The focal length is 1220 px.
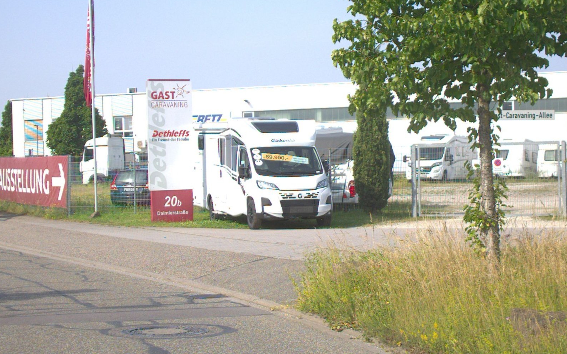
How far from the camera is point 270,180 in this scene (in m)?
30.0

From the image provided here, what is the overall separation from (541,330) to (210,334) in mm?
4250

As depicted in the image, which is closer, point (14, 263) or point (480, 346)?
point (480, 346)

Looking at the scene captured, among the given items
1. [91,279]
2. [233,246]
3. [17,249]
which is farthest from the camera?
[17,249]

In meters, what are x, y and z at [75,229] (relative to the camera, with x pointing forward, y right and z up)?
(33.29, -5.69, -1.41)

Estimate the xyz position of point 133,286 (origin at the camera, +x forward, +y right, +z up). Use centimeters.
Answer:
(1741, -214, -156)

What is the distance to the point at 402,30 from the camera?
10.9m

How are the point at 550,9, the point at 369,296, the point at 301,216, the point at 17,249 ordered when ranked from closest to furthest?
the point at 550,9, the point at 369,296, the point at 17,249, the point at 301,216

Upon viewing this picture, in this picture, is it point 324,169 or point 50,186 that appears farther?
point 50,186

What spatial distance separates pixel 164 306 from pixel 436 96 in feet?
15.1

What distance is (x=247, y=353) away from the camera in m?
10.5

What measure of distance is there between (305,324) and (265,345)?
63.0 inches

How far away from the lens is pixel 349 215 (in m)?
34.9

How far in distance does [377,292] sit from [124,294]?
5.31m

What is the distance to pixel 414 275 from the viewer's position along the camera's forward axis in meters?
11.0

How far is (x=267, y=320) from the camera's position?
1300 centimetres

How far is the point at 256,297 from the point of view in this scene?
15157 mm

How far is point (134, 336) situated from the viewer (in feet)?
38.5

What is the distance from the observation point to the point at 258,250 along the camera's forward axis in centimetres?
2299

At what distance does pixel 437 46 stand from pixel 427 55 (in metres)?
0.12

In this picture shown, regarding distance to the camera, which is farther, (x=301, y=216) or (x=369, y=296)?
(x=301, y=216)

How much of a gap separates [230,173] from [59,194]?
11.0 meters

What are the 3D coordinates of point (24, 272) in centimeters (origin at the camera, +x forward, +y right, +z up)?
(2021, -431, -158)
